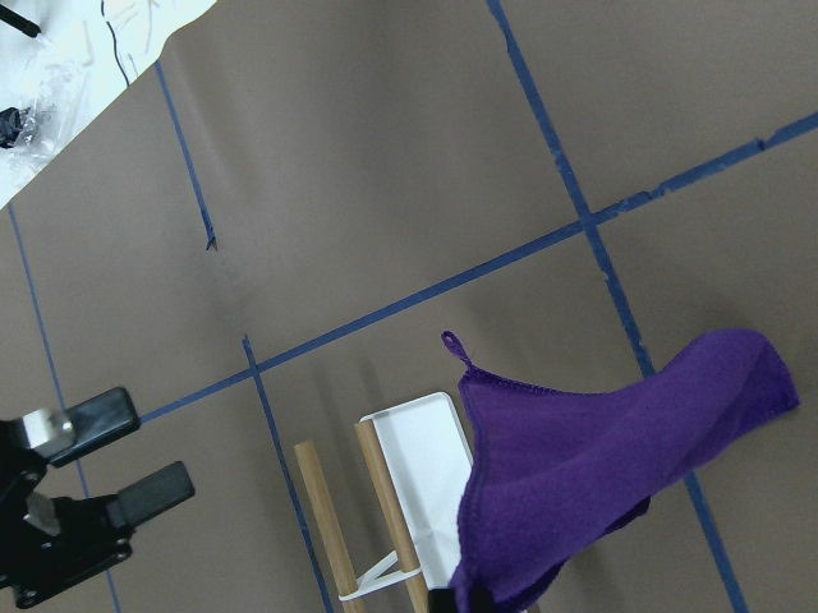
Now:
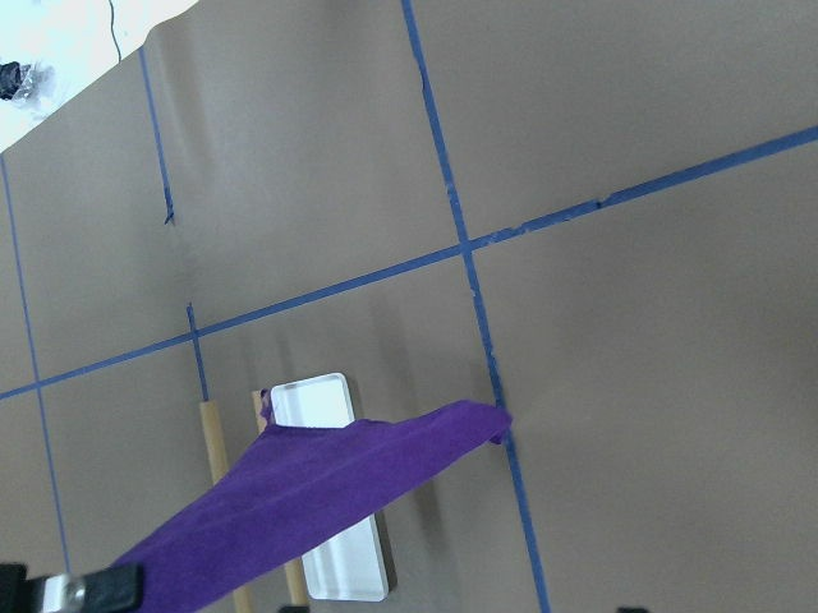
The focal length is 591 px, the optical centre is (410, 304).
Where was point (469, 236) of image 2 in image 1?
[591, 209]
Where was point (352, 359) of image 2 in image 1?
[455, 373]
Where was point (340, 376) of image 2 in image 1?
[444, 395]
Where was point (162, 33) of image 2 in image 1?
[180, 42]
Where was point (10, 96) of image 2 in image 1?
[11, 143]
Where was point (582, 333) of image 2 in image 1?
[759, 304]
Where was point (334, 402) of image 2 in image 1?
[442, 428]
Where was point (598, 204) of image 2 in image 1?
[761, 146]
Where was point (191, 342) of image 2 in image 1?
[251, 380]
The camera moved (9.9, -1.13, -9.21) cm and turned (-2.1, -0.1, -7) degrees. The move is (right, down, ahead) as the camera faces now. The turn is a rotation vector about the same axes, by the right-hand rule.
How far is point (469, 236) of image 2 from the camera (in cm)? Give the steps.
Match in image 1: (591, 209)
Lens distortion: small
Without the rotation = (591, 209) rotated by (2.1, 0.1, 7) degrees = (605, 210)
Disparity in x = 605 - 469 = 136 px
Pixels from centre = 605 - 410 = 195 px
Depth = (focal length · move right - pixels from centre · move ahead) / disparity = (591 · 9.9 - 195 · (-9.21)) / 136 = (5850.9 - (-1795.95)) / 136 = 7646.85 / 136 = 56.2 cm
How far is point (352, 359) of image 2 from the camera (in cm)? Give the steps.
Match in image 1: (455, 373)
Lens distortion: small
Without the rotation = (455, 373) rotated by (2.1, 0.1, 7) degrees = (448, 356)
Disparity in x = 448 - 352 = 96 px
Pixels from centre = 448 - 410 = 38 px
Depth = (focal length · move right - pixels from centre · move ahead) / disparity = (591 · 9.9 - 38 · (-9.21)) / 96 = (5850.9 - (-349.98)) / 96 = 6200.88 / 96 = 64.6 cm
